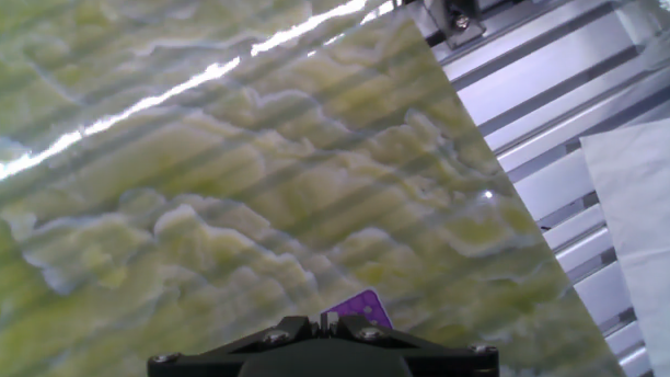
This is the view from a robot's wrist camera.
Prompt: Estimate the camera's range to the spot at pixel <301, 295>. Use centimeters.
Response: Around 34.4 centimeters

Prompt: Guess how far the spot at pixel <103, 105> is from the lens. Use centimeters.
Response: Around 37.2 centimeters

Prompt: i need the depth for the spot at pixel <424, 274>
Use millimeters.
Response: Around 345 millimeters

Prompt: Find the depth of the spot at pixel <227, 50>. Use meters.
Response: Around 0.379 meters

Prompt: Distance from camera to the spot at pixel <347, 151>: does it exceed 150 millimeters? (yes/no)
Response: Yes

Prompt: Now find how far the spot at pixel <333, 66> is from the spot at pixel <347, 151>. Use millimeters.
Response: Around 68 millimeters

